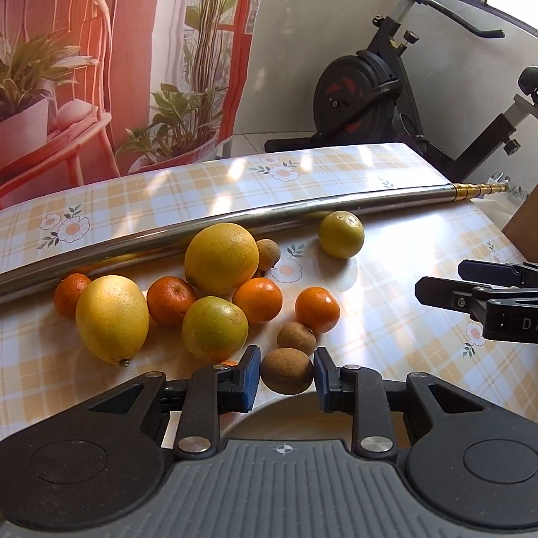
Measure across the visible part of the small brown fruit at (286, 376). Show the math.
Real size ≈ 2.2 cm
Opposite edges: (286, 347), (286, 394)
Size in pixels = 394 - 347 = 47 px
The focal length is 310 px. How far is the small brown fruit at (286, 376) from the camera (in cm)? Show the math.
Depth = focal length · real size / size in pixels = 310 · 2.2 / 47 = 14.5 cm
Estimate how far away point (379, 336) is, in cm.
26.5
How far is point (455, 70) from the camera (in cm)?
88.3
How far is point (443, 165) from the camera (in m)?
0.848
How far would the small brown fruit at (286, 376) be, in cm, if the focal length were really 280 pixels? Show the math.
Depth = focal length · real size / size in pixels = 280 · 2.2 / 47 = 13.1 cm
